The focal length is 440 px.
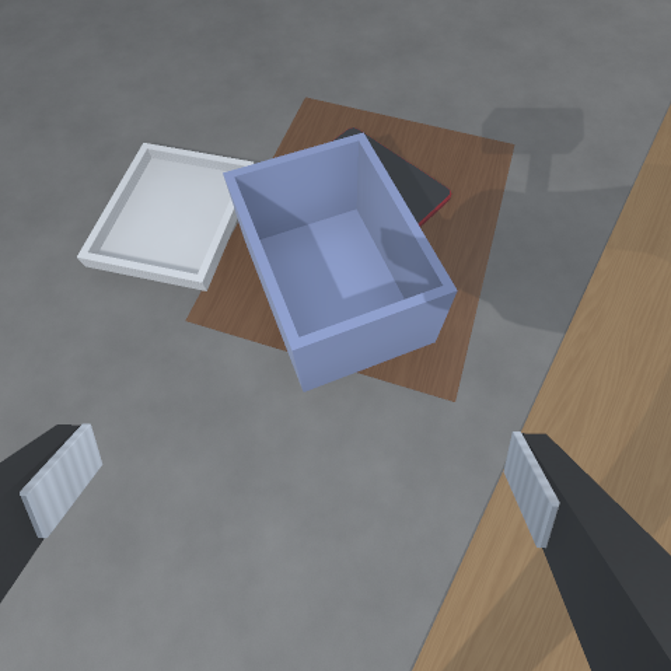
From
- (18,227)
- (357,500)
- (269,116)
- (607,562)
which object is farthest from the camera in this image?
(269,116)

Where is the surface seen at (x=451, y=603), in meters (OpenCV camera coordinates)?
(0.242, 0.556, 0.899)

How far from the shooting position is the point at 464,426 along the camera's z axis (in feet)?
1.221

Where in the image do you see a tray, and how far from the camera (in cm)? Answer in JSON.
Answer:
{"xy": [165, 219], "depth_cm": 47.3}

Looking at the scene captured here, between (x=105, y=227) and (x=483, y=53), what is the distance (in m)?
0.518

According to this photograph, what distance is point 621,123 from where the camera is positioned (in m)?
0.528

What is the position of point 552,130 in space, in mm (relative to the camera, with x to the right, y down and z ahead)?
(258, -242, 525)

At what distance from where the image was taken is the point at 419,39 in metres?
0.604

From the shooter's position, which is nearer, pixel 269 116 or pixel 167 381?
pixel 167 381

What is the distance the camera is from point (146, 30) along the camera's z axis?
2.039ft

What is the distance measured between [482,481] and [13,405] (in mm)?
402

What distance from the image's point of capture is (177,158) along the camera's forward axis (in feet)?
1.651

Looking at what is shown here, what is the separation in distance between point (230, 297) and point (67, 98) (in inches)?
14.33

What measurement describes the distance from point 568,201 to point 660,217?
1143 millimetres

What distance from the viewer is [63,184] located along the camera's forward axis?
501 millimetres

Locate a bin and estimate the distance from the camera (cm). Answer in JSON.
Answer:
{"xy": [339, 258], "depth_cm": 44.7}

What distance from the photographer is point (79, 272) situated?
45.0 centimetres

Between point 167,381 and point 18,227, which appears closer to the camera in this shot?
point 167,381

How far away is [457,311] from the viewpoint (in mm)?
421
